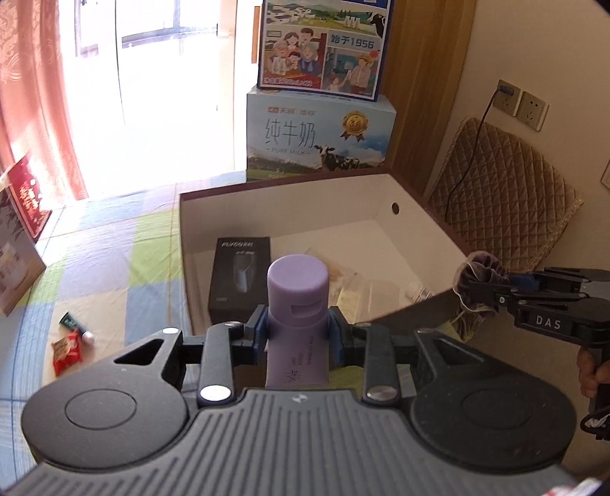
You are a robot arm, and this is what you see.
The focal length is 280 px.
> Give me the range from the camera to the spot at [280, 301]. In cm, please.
11.6 cm
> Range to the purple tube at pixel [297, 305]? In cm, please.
11.5 cm
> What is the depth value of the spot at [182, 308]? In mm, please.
365 mm
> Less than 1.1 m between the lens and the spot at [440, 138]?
yes
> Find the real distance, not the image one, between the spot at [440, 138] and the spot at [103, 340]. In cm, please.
101.6 cm
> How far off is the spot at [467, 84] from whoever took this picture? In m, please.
0.657 m
